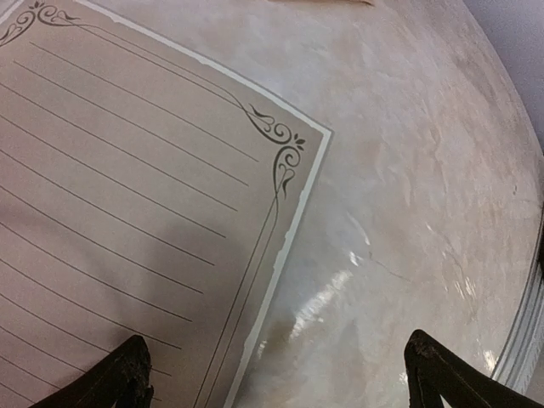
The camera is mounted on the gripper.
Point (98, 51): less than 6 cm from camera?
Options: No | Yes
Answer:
No
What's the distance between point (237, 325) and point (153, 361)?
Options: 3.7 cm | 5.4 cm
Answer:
3.7 cm
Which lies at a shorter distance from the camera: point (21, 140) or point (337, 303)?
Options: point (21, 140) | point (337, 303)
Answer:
point (21, 140)
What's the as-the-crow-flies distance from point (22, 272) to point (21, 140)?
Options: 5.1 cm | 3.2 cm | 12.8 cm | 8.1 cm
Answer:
5.1 cm
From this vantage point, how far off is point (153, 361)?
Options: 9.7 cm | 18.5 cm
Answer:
9.7 cm
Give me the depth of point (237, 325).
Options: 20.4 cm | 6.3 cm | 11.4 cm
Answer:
11.4 cm
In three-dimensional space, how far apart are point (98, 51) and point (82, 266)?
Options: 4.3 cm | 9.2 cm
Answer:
9.2 cm
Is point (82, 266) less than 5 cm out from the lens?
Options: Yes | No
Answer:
No
